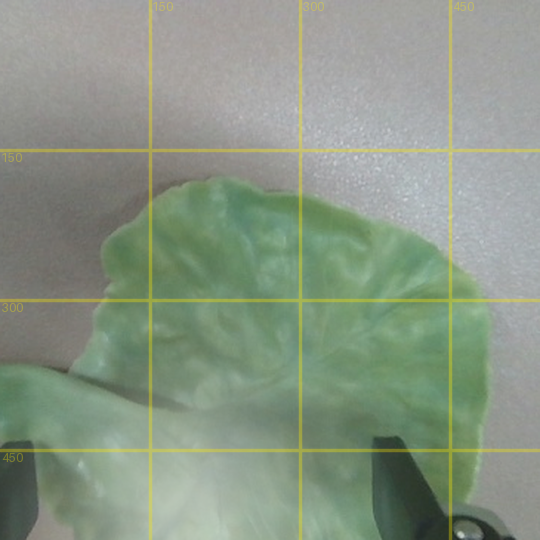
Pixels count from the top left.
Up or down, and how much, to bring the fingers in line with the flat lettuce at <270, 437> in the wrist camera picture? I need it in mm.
9 mm up

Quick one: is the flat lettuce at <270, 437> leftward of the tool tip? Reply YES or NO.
NO

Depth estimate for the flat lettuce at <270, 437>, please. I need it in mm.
~151 mm

